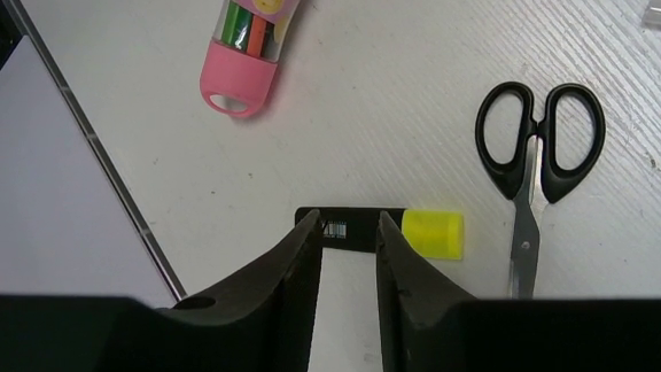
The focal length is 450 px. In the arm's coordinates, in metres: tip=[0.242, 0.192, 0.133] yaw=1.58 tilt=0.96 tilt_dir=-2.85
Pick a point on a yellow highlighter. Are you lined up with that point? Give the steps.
Yellow highlighter: at (434, 233)
Going straight down, the gripper lands at: (434, 205)
Error right in the image ≈ 0.004 m
Error up in the image ≈ -0.015 m
Image right, in the arm's axes = (cos(yaw), sin(yaw)) = (cos(1.58), sin(1.58)) = (-0.009, 1.000)
Image up, in the arm's axes = (-sin(yaw), cos(yaw)) = (-1.000, -0.009)
Move = error right × image right + error up × image up = 0.004 × (-0.009, 1.000) + (-0.015) × (-1.000, -0.009) = (0.015, 0.004) m
New position = tip + move = (0.242, 0.192) + (0.015, 0.004) = (0.257, 0.196) m
Distance to move = √(0.015² + 0.004²) = 0.016 m
Lined up (within 0.02 m)? 0.016 < 0.02, so yes
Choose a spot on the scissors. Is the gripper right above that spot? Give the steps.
Scissors: at (531, 176)
Going straight down, the gripper lands at: (434, 205)
Error right in the image ≈ 0.054 m
Error up in the image ≈ 0.017 m
Image right, in the arm's axes = (cos(yaw), sin(yaw)) = (cos(1.58), sin(1.58)) = (-0.009, 1.000)
Image up, in the arm's axes = (-sin(yaw), cos(yaw)) = (-1.000, -0.009)
Move = error right × image right + error up × image up = 0.054 × (-0.009, 1.000) + 0.017 × (-1.000, -0.009) = (-0.017, 0.054) m
New position = tip + move = (0.242, 0.192) + (-0.017, 0.054) = (0.225, 0.246) m
Distance to move = √((-0.017)² + 0.054²) = 0.057 m
Lined up (within 0.02 m)? 0.057 ≥ 0.02, so no
